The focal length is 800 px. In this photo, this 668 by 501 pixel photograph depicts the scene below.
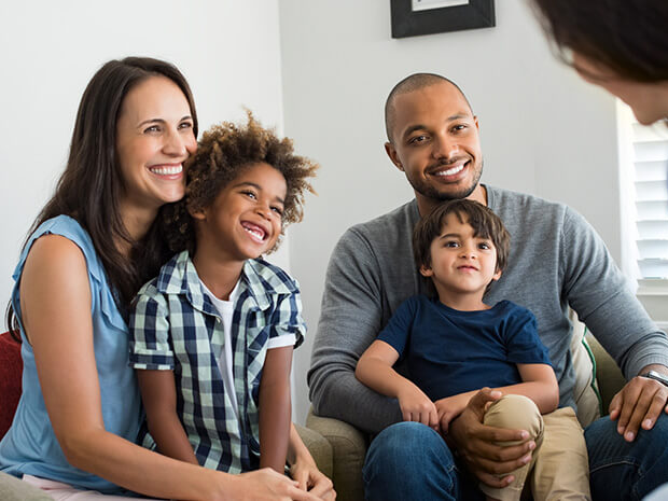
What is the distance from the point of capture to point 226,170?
148 cm

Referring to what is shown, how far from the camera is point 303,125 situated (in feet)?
10.4

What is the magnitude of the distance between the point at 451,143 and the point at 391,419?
2.23 feet

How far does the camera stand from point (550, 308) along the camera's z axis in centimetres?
190

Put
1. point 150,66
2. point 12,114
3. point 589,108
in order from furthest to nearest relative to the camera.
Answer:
point 589,108, point 12,114, point 150,66

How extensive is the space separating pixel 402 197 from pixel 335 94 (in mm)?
486

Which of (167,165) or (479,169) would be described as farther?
(479,169)

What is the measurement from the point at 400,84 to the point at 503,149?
2.99 feet

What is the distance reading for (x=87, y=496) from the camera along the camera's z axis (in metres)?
1.31

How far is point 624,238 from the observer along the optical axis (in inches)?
106

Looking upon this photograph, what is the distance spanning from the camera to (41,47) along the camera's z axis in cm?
198

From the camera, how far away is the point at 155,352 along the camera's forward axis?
1.39 metres

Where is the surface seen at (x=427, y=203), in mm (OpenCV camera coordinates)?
(233, -118, 2009)

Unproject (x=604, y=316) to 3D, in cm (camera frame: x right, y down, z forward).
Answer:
(63, 15, 187)

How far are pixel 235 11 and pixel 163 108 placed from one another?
153 cm

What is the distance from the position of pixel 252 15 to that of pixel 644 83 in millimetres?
2514

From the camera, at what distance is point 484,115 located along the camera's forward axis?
9.50ft

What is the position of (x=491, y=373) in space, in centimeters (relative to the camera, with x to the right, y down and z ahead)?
(34, 26, 173)

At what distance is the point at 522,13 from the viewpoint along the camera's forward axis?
111 inches

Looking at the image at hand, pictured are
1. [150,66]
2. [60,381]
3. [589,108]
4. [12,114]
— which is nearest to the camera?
[60,381]

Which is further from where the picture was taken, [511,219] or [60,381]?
[511,219]

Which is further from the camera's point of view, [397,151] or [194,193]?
[397,151]

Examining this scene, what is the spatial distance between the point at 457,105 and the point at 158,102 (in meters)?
0.81
